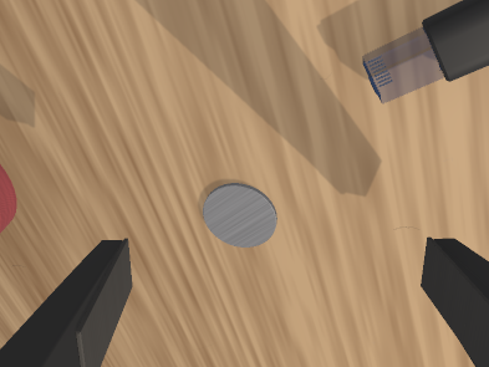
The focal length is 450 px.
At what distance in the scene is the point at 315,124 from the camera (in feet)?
0.428

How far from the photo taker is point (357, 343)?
17.3 cm

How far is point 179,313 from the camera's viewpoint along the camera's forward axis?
0.187 meters

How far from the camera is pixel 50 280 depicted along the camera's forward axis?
0.637 ft

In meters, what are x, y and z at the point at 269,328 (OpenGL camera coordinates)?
(0.009, -0.057, -0.179)

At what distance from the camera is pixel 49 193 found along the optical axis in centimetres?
16.7

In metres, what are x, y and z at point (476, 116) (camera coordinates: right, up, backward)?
(0.060, 0.018, -0.120)

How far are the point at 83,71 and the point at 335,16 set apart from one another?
0.251 feet

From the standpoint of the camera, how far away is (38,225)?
7.01 inches

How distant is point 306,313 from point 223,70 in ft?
0.314

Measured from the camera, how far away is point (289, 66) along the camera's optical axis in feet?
0.404

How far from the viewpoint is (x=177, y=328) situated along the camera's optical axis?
191 millimetres

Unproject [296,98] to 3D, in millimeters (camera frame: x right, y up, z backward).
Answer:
(15, 24, -127)

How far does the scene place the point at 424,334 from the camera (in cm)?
16.3
